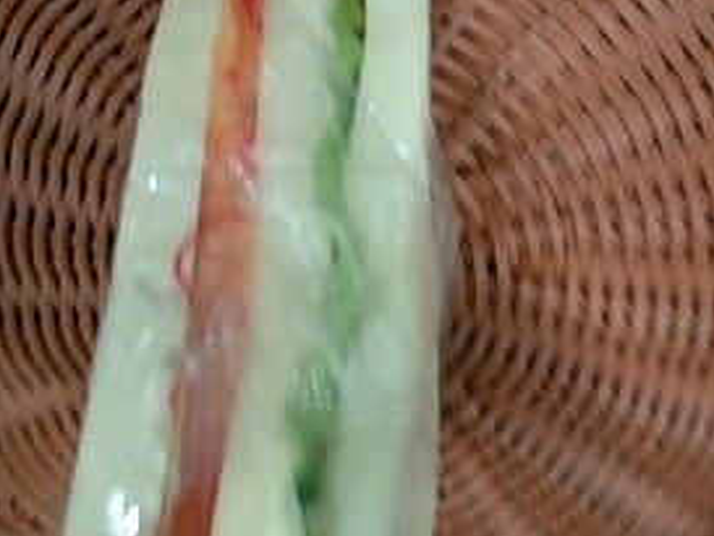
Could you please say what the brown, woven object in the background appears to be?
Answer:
It appears to be a wicker basket.
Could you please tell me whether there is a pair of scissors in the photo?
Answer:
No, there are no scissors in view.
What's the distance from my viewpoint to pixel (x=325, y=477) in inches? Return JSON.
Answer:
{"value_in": 6.3}
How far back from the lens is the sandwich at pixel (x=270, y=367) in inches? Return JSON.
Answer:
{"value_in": 6.2}
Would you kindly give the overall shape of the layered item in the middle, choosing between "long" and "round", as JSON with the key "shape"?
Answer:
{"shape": "long"}
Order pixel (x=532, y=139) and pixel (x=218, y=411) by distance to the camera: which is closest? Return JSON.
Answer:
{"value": "pixel (x=218, y=411)"}
